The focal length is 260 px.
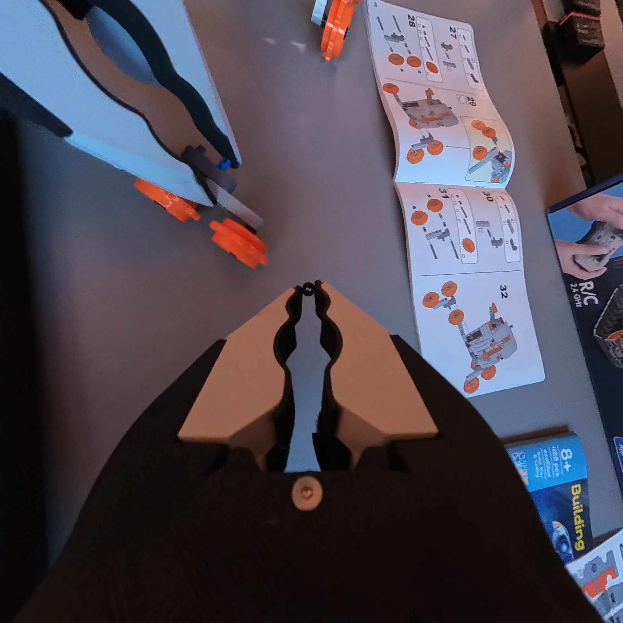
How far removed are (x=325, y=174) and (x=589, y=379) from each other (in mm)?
313

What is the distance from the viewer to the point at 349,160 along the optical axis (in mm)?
213

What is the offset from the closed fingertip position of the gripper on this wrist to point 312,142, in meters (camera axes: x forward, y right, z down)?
(0.054, 0.003, -0.120)

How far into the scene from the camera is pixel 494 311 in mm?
231

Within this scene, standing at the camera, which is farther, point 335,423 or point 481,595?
point 335,423

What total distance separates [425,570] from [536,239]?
0.319 m

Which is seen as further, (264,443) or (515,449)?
(515,449)

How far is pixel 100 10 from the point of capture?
105mm

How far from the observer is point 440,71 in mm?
252

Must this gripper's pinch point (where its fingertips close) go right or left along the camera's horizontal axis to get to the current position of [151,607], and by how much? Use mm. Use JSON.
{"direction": "left", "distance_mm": 22}

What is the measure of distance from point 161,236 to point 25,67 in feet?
0.299

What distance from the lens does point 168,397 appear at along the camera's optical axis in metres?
0.074

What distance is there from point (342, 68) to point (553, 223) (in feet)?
0.819

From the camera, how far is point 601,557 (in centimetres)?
22.1

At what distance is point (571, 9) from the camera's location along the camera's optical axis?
0.327m

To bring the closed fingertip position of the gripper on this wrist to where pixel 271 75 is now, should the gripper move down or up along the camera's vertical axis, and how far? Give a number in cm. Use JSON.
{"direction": "up", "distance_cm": 17.2}

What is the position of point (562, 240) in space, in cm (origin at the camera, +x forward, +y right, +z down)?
(25.7, 24.7, -7.0)

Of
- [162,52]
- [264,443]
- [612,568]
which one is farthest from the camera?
[612,568]

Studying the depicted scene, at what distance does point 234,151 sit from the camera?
5.72 inches

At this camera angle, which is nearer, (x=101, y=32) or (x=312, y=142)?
(x=101, y=32)

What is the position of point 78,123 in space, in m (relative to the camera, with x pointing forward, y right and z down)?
(0.093, -0.083, -0.067)

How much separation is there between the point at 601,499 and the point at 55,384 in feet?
1.404

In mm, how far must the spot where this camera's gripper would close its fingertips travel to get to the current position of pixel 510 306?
199

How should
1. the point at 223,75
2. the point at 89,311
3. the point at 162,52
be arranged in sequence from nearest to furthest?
the point at 162,52, the point at 89,311, the point at 223,75

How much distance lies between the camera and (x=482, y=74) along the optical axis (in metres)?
0.273

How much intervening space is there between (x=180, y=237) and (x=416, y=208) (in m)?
0.182

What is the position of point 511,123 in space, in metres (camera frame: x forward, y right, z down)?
(0.273, 0.209, -0.197)
